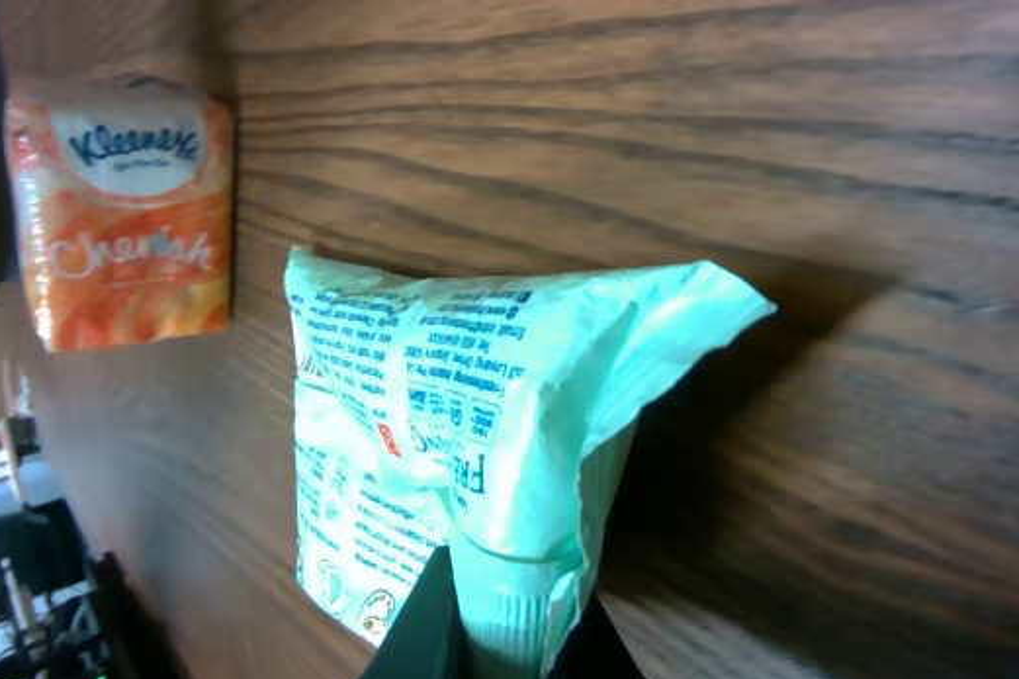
The estimate for the length of the orange packet at (x=118, y=147) is 3.0 inches.
The z-distance from the camera to the pale teal packet at (x=495, y=372) is 2.8 inches.
